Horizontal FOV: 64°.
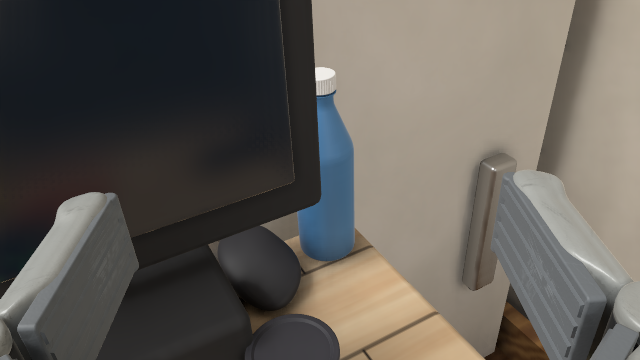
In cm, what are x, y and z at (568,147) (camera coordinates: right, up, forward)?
(49.4, 6.5, 102.5)

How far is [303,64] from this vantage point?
0.375 m

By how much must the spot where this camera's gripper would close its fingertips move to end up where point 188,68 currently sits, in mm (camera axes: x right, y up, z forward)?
(-81, 81, 191)

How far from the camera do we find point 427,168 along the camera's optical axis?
83.6 cm

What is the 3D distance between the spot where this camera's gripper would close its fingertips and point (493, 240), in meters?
0.049

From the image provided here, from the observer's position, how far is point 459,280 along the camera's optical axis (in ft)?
3.464

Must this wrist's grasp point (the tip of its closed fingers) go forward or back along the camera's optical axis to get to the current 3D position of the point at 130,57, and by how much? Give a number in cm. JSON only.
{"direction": "forward", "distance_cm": 17.0}

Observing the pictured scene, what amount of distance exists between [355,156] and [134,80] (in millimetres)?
462

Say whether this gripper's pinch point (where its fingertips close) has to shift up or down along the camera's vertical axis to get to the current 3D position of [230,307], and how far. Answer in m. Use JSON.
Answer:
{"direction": "down", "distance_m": 0.086}

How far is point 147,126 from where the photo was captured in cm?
33.2

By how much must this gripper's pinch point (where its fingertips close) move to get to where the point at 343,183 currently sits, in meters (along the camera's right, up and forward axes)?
(0.027, 0.007, 0.405)

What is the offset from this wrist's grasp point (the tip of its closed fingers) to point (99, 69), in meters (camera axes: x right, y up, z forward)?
(-0.127, 0.075, 0.165)

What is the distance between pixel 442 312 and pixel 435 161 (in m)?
0.402

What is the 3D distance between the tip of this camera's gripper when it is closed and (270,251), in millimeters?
441

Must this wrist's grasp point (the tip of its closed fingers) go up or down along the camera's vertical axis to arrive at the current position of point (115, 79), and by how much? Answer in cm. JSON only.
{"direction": "up", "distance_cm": 7.0}

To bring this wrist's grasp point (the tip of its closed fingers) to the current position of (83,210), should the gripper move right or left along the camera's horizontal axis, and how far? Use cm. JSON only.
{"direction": "left", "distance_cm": 5.3}

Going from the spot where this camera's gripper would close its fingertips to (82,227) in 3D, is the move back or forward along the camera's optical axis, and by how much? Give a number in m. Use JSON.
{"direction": "back", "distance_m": 0.020}

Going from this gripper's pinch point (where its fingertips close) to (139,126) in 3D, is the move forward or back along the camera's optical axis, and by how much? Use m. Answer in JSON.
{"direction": "forward", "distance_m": 0.193}

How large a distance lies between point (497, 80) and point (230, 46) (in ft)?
1.953

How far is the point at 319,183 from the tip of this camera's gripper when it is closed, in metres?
0.306
